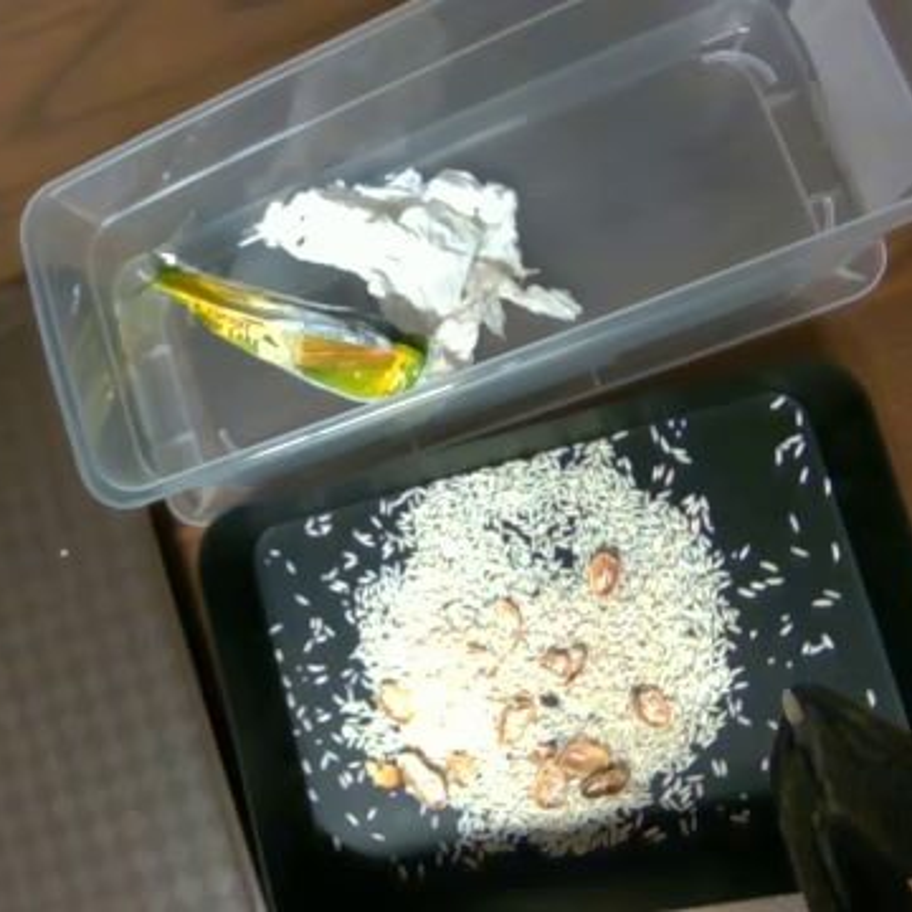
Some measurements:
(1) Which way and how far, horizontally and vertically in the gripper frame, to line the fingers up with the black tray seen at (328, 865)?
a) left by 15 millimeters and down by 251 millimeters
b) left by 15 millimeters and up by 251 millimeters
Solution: a) left by 15 millimeters and down by 251 millimeters
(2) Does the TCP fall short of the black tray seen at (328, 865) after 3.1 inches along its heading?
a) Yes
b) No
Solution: a) Yes
